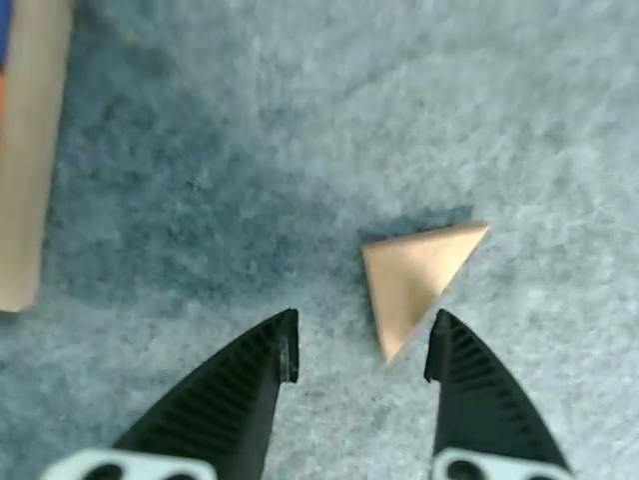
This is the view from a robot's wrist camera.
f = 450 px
Input: How far is the spot at pixel (233, 226) from where the picture was taken?
Output: 124mm.
Input: How far is the spot at pixel (597, 159) from where the picture was taken?
Output: 123mm.
Input: How far is the spot at pixel (444, 288) from where the picture was taken?
Output: 129mm.
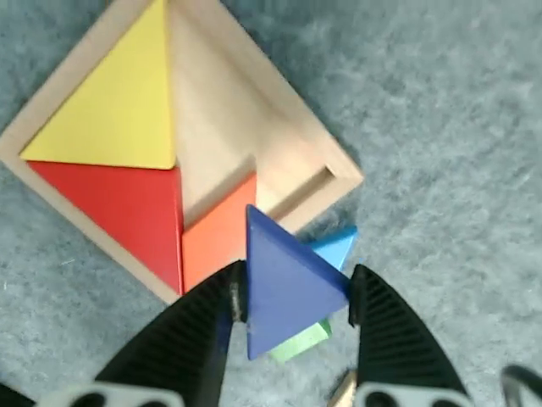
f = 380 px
Input: How far is the spot at pixel (524, 76) from where the picture was taken?
Output: 163mm.
Input: How far is the spot at pixel (397, 247) from where the picture was taken?
Output: 196mm.
Input: How far is the spot at pixel (326, 339) from where the picture was taken?
Output: 221mm.
